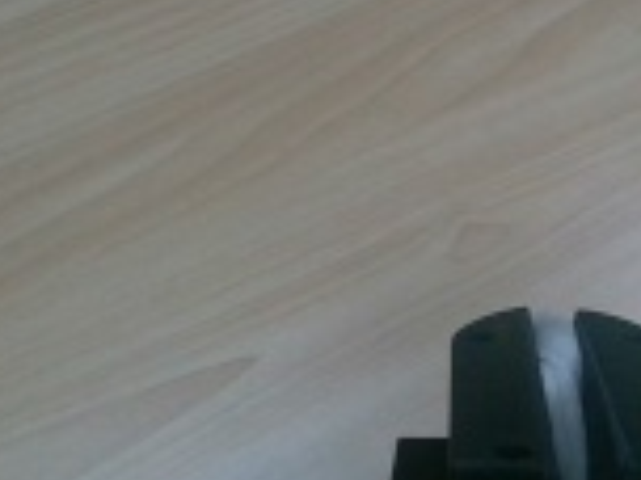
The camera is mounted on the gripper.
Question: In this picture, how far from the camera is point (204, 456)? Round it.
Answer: 24 centimeters.

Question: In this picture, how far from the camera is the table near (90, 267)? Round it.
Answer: 28 centimeters.

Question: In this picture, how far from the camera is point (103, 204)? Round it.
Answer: 29 centimeters.

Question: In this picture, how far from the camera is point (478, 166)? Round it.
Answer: 28 centimeters.

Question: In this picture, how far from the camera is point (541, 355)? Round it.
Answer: 10 centimeters.

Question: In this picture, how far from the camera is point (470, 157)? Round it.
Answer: 29 centimeters.

